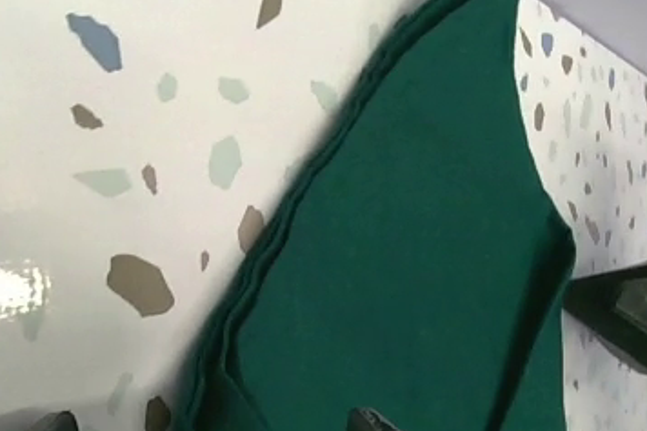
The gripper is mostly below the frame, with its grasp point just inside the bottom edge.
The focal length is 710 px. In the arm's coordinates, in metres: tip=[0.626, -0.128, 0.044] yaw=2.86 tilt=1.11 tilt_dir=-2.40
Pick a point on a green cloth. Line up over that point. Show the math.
Green cloth: pixel (402, 280)
Going straight down, the gripper lands at: (135, 410)
Gap right in the picture ≈ 0.116 m
Gap up in the picture ≈ 0.036 m
Picture right, in the arm's axes = (cos(yaw), sin(yaw)) = (cos(2.86), sin(2.86)) = (-0.961, 0.278)
Picture up, in the arm's axes = (-sin(yaw), cos(yaw)) = (-0.278, -0.961)
Move = gap right × picture right + gap up × picture up = 0.116 × (-0.961, 0.278) + 0.036 × (-0.278, -0.961) = (-0.121, -0.002) m
New position = tip + move = (0.626, -0.128) + (-0.121, -0.002) = (0.505, -0.130) m
Distance to move = √((-0.121)² + (-0.002)²) = 0.121 m
Lined up already (within 0.02 m)? 0.121 ≥ 0.02, so no
